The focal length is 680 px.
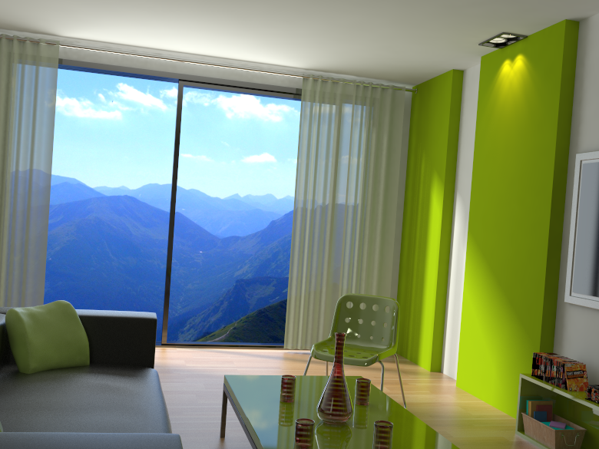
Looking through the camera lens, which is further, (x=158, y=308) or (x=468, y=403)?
(x=158, y=308)

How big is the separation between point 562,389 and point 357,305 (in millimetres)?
1440

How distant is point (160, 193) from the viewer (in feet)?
40.3

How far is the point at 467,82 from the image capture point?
580cm

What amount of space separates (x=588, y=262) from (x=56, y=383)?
9.92ft

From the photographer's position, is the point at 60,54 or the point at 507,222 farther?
the point at 60,54

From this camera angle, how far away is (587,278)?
402cm

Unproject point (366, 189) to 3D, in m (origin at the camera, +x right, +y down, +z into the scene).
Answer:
(0.65, -0.34, 6.54)

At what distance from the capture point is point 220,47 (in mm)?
5781

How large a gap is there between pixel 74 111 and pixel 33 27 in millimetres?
6391

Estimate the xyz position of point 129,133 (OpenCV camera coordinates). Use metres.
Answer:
(-2.98, -1.60, 12.09)

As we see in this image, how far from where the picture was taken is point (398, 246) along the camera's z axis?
22.1 feet

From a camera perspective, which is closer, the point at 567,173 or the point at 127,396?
the point at 127,396

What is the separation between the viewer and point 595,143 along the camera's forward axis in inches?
161

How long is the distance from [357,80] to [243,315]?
271 inches

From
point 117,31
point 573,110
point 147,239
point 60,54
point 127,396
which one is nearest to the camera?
point 127,396

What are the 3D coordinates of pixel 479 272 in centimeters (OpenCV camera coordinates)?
(138, 37, 515)

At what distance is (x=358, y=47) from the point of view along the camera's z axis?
540 centimetres

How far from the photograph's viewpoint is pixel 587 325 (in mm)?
4026

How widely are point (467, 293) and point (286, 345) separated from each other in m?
1.90

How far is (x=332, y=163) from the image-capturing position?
6.43 metres

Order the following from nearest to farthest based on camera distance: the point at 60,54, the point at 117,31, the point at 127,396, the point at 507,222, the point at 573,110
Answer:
the point at 127,396, the point at 573,110, the point at 507,222, the point at 117,31, the point at 60,54

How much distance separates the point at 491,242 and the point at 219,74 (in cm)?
292
